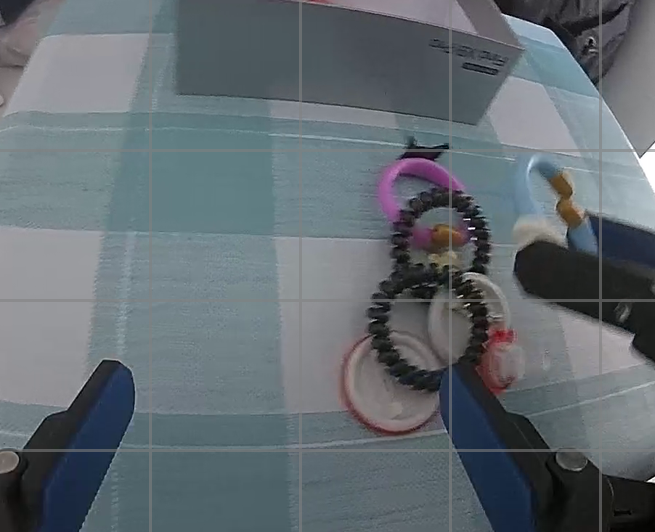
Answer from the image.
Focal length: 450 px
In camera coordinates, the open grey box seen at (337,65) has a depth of 0.21 m.
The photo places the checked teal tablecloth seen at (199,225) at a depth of 0.18 m.
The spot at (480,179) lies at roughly 0.24 m from the camera.
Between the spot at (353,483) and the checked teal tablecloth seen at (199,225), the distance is 0.12 m.
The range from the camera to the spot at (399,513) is 0.15 m.
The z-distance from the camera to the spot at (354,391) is 0.16 m.
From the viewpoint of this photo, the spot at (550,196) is 0.25 m away.
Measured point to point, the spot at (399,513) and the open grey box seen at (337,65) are 0.20 m apart.
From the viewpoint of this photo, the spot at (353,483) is 0.15 m away.
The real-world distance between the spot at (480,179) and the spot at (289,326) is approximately 0.14 m.
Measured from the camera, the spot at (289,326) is 0.17 m away.
